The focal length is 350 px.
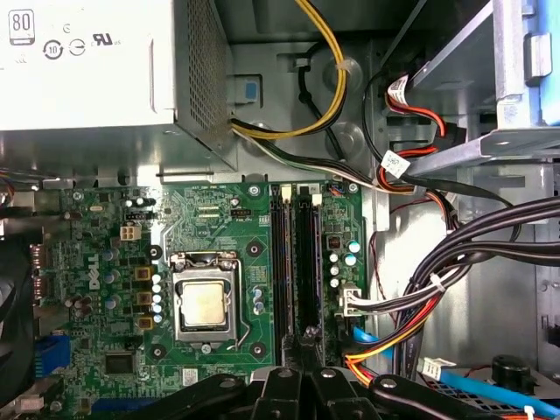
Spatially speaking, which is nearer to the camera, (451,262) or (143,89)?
(143,89)

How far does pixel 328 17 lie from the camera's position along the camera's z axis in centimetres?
23.2

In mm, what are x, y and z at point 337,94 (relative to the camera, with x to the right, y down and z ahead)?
(34, -70, 202)

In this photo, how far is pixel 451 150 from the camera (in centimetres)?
14.5

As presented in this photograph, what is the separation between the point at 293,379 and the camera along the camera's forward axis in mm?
104

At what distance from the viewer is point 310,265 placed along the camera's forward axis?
24.7 centimetres

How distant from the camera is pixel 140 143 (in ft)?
0.485

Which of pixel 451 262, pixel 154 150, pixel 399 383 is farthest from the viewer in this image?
pixel 451 262

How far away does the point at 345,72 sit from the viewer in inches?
7.66

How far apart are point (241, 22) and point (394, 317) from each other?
0.229m

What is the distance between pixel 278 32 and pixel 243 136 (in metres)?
0.082

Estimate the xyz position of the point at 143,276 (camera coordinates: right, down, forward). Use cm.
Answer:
(-10.0, 4.6, 25.4)

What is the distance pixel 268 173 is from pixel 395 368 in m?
0.160

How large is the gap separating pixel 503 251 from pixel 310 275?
120 mm

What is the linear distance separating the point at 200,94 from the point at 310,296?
0.159 meters

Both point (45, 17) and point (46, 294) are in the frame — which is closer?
point (45, 17)

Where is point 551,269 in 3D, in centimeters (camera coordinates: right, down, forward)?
(21.4, 4.3, 26.9)

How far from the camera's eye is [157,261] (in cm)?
26.0

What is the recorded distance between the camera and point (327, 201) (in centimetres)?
25.8

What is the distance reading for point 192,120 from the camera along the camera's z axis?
13.9 cm

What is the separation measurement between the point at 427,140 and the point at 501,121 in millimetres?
155

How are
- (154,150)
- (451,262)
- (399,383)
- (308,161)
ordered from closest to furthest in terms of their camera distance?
1. (399,383)
2. (154,150)
3. (451,262)
4. (308,161)

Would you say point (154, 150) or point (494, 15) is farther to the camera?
point (154, 150)
